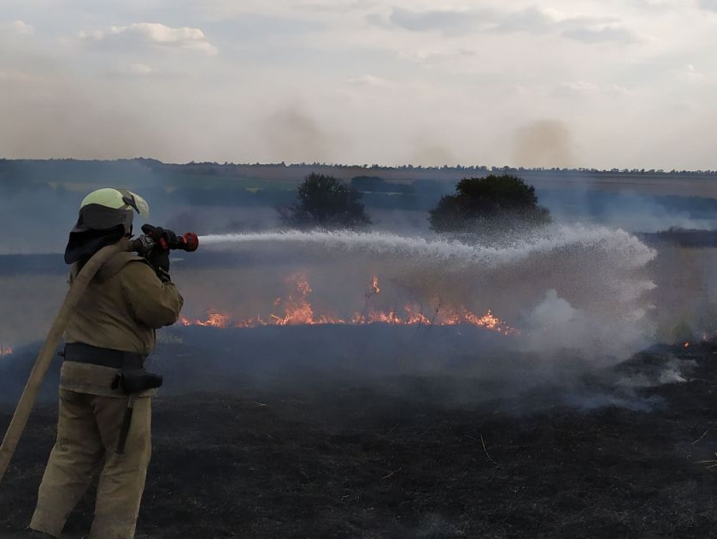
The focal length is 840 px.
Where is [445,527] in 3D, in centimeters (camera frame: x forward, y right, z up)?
(651, 68, -200)

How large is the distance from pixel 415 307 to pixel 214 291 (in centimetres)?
686

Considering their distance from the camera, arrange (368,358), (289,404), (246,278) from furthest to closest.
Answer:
(246,278) → (368,358) → (289,404)

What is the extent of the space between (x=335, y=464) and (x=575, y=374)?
4834 millimetres

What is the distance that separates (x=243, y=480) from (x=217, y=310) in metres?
11.4

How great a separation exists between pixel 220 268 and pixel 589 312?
48.5ft

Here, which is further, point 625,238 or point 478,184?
point 478,184

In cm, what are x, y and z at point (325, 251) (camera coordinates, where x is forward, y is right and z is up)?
(1829, -72, 40)

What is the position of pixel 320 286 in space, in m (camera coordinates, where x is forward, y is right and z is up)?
(20.27, -0.92, -0.41)

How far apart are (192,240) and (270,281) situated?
57.6ft

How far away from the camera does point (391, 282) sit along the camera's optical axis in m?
17.9

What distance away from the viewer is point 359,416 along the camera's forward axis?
9623 mm

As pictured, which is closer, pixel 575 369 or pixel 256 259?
pixel 575 369

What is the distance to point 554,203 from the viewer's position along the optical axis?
75.0 metres

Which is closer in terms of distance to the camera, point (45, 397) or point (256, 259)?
point (45, 397)

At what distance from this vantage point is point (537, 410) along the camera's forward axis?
31.8 ft

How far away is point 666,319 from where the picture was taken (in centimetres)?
1503

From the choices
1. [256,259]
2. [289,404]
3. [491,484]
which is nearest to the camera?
[491,484]

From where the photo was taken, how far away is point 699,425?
29.8 ft

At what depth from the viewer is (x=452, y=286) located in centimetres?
1679

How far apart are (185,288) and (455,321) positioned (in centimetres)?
888

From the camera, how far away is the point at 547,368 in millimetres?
11939

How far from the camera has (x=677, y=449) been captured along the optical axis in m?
8.29
